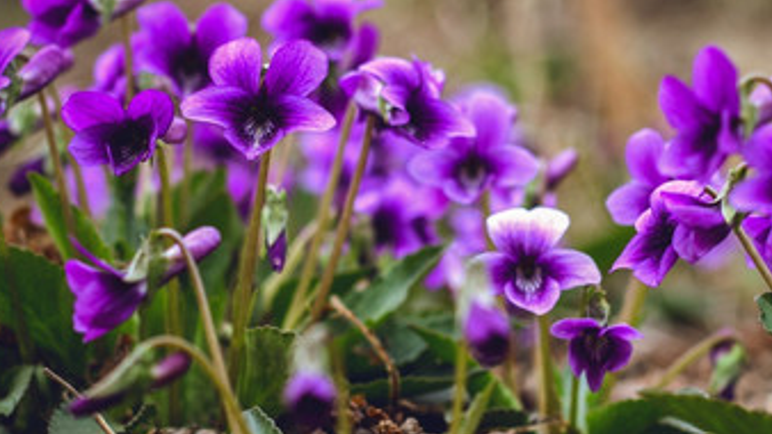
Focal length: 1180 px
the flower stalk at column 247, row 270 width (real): 2 mm
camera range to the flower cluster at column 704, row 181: 156 mm
